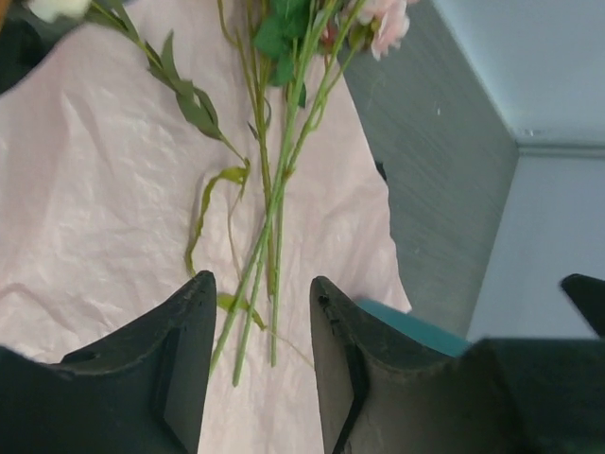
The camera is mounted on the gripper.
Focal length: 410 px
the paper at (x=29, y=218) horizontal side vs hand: Left.
